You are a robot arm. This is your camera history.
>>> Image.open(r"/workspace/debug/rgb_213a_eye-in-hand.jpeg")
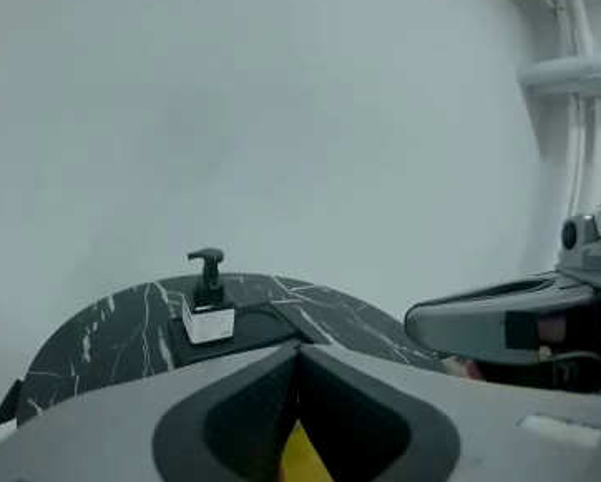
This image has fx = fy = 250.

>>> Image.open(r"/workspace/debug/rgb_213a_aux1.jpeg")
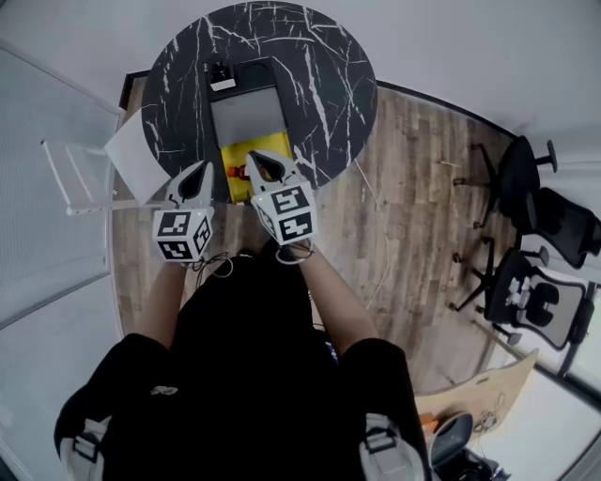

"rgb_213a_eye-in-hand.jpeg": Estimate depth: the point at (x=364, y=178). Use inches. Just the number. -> 39
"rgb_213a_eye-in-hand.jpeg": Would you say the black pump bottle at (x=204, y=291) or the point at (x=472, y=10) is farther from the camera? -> point at (x=472, y=10)
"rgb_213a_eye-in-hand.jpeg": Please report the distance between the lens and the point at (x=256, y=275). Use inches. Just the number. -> 34
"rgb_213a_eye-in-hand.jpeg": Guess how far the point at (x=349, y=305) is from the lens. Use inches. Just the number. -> 29
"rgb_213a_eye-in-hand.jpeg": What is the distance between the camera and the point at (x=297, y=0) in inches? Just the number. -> 28
